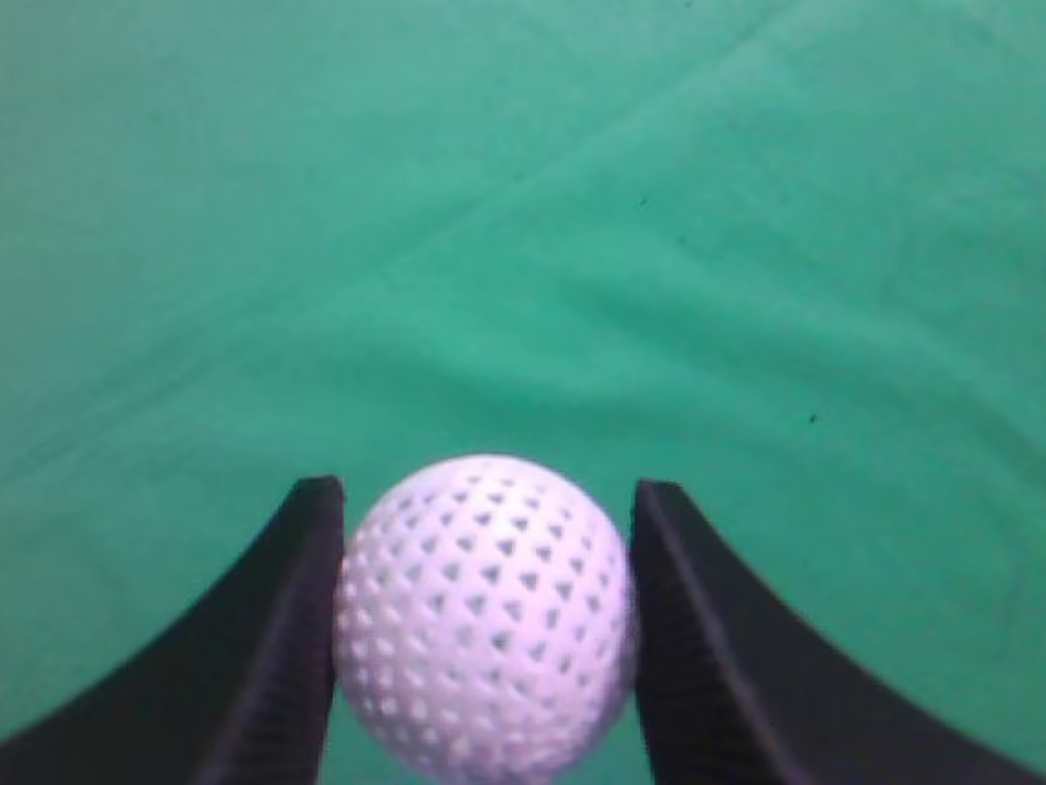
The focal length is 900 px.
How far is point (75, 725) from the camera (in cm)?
6.6
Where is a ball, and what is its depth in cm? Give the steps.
Pixel: (487, 637)
Endpoints: (335, 620), (635, 620)
Span in pixels = 635 - 335 = 300 px
True span ≈ 3.4 cm
Distance = focal length · true span / span in pixels = 900 · 3.4 / 300 = 10.2 cm
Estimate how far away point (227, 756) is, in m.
0.062
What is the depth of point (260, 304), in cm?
24.9
